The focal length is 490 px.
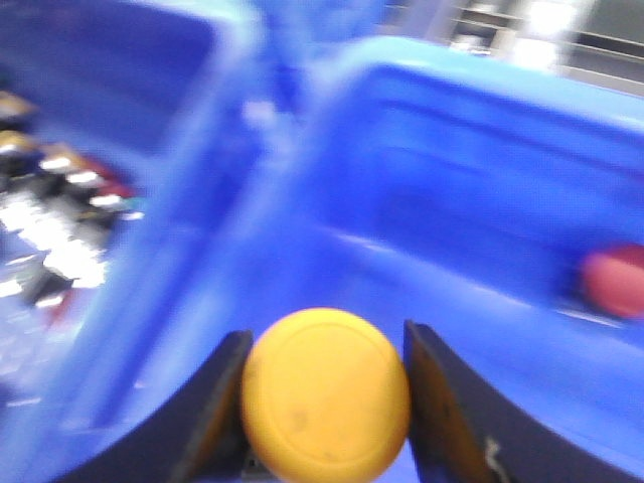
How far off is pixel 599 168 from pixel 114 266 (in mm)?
216

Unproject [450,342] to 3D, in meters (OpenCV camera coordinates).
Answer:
(0.080, 0.072, 0.317)

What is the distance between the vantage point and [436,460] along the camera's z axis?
9.2 cm

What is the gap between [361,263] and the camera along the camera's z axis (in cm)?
34.2

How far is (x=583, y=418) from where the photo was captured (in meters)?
0.289

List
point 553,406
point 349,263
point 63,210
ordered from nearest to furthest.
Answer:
point 553,406, point 349,263, point 63,210

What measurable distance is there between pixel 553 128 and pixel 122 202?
320mm

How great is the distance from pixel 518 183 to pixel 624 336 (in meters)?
0.123

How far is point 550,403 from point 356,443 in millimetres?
242

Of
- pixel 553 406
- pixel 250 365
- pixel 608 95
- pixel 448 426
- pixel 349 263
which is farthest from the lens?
pixel 349 263

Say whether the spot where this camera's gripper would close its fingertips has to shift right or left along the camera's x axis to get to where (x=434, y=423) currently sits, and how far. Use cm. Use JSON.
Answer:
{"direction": "right", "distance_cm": 1.9}

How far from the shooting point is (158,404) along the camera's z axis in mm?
198

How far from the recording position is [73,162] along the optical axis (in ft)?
1.349

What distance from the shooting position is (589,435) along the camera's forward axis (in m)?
0.286

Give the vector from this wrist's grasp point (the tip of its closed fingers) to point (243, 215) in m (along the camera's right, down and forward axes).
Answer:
(-0.035, -0.038, 0.086)

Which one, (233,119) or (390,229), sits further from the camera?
(390,229)

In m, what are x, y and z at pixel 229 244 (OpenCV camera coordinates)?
(-0.039, 0.005, 0.201)

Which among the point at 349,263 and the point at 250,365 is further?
the point at 349,263

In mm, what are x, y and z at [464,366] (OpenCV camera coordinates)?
(26, 25, 93)

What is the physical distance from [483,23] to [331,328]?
13.37 inches

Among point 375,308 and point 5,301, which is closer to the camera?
point 375,308

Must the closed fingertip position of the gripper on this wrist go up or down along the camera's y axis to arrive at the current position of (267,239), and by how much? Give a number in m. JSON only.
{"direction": "up", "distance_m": 0.028}

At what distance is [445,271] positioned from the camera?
1.078ft

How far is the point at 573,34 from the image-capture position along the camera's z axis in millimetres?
372

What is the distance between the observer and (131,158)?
1.356 feet

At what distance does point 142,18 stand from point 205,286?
0.187 meters

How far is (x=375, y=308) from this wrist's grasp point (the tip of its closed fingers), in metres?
0.219
